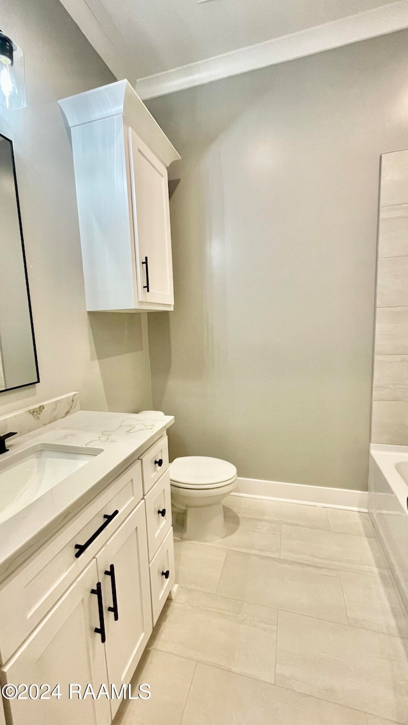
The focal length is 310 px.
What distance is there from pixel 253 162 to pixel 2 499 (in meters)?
2.07

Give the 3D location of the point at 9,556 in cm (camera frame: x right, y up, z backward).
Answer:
(-34, -34, -53)

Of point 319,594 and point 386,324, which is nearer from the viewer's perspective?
point 319,594

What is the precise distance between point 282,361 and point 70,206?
4.69 feet

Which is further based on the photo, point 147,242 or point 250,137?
point 250,137

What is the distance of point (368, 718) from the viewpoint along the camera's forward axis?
97 cm

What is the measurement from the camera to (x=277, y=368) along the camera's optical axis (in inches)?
77.8

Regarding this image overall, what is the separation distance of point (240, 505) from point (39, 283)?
1793 millimetres

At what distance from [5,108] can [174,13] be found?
110 cm

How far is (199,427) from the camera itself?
2193mm

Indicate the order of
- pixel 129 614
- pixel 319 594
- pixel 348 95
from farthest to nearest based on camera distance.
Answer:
pixel 348 95, pixel 319 594, pixel 129 614

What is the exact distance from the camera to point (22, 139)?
1.15 meters

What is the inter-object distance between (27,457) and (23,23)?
161 centimetres

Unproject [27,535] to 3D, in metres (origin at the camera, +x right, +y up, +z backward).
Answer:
(-0.34, -0.33, -0.58)

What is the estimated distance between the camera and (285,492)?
209 centimetres

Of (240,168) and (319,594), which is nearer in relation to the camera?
(319,594)

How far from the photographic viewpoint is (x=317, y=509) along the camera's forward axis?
79.0 inches

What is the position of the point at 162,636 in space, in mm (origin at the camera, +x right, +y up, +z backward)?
(-168, -1106, -1238)

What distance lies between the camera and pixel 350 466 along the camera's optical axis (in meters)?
1.95

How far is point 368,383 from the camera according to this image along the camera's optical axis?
6.07ft

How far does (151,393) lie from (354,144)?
1961mm

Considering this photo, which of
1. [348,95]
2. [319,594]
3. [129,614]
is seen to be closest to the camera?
[129,614]

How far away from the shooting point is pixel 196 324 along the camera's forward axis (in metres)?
2.09
